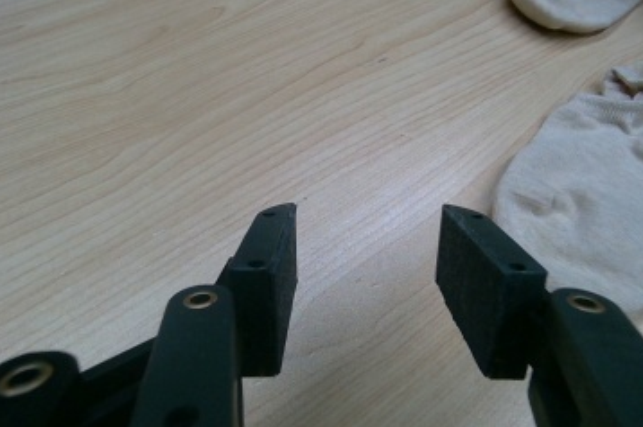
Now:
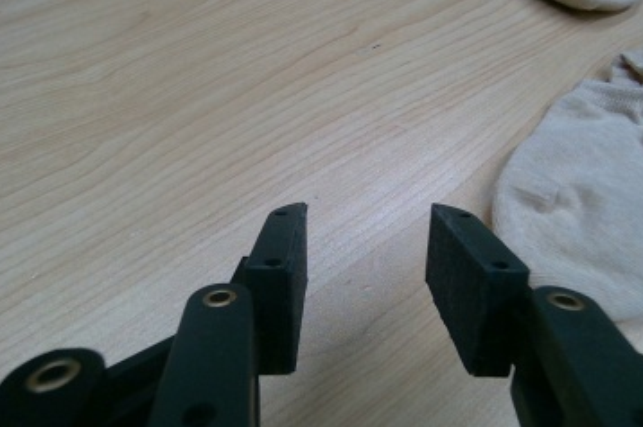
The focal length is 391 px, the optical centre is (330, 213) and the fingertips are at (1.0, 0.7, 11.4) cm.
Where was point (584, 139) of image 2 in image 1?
[579, 147]
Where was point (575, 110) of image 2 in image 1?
[570, 121]
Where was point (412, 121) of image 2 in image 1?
[417, 130]
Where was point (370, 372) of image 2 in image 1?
[381, 362]
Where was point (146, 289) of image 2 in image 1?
[169, 285]
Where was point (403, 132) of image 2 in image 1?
[408, 141]
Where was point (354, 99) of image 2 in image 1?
[362, 109]
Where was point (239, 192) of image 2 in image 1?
[255, 196]
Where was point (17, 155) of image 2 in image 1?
[44, 160]
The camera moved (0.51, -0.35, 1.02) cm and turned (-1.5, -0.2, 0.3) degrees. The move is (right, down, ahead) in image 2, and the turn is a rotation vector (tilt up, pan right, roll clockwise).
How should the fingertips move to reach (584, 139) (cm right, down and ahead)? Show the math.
Same point in image 1: (579, 147)
Lens distortion: small
With the camera's turn undone = (579, 147) rotated by (1.5, 0.2, -0.3) degrees = (582, 135)
Disparity in y = 135 − 139 = -4 px, too small to triangulate
Estimated depth ≈ 18.2 cm
Right of the camera = (x − centre x) × depth ÷ focal length = (584 − 330) × 18.2 ÷ 391 = 11.8 cm
Down from the camera = (y − centre y) × depth ÷ focal length = (139 − 213) × 18.2 ÷ 391 = -3.4 cm
Offset = (right, down, depth) − fingertips = (11.8, -3.4, 18.2) − (1.0, 0.7, 11.4) = (10.8, -4.1, 6.8) cm
Would closing now pinch that exact spot? no
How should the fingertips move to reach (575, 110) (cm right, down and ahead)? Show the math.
Same point in image 1: (570, 121)
Lens distortion: small
With the camera's turn undone = (570, 121) rotated by (1.5, 0.2, -0.3) degrees = (573, 109)
Disparity in x = 573 − 575 = -2 px, too small to triangulate
Estimated depth ≈ 19.3 cm
Right of the camera ≈ 12.2 cm
Down from the camera ≈ -5.2 cm
Offset = (right, down, depth) − fingertips = (12.2, -5.2, 19.3) − (1.0, 0.7, 11.4) = (11.2, -5.9, 7.9) cm
Would closing now pinch that exact spot? no
